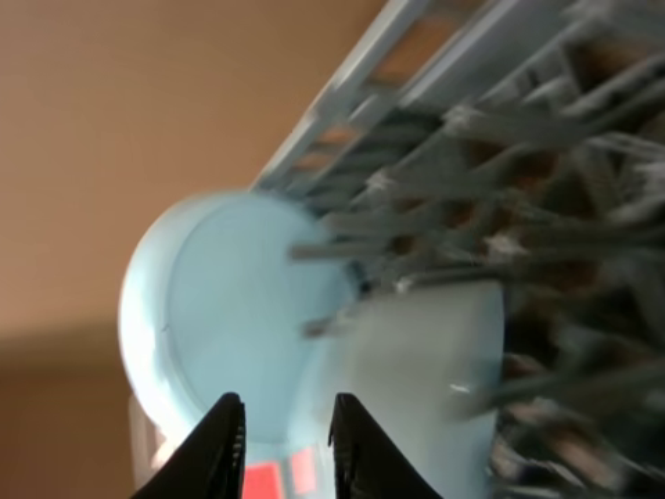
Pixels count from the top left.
Depth-wise, of the spot at pixel (284, 117) and the spot at pixel (89, 417), the nearer is the spot at pixel (284, 117).
From the look of it, the spot at pixel (237, 280) is 27 cm from the camera.
Along the camera's viewing axis, the spot at pixel (121, 374) is 111 cm out.
Measured from the camera, the spot at pixel (10, 413) is 97 cm away.
Between the spot at pixel (173, 391) and the spot at pixel (25, 341), the nearer to the camera turns out to be the spot at pixel (173, 391).
From the spot at pixel (89, 417) to the spot at pixel (25, 341) it is 25 cm.
